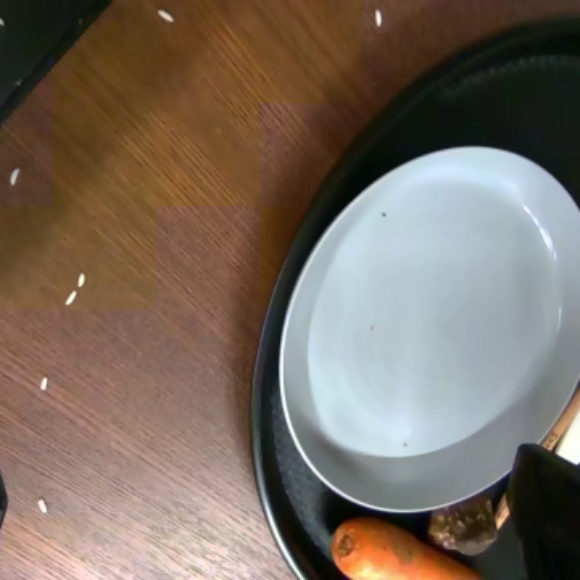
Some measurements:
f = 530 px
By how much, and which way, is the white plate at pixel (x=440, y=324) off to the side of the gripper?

right: 95 millimeters

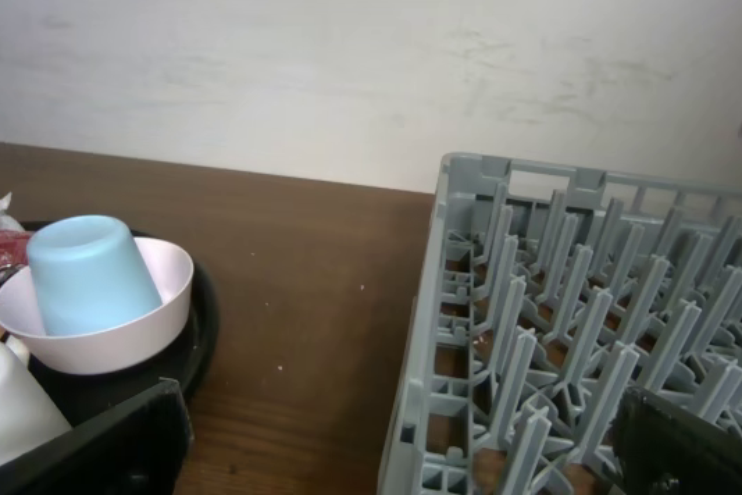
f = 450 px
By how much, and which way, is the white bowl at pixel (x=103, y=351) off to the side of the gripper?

left: 189 millimeters

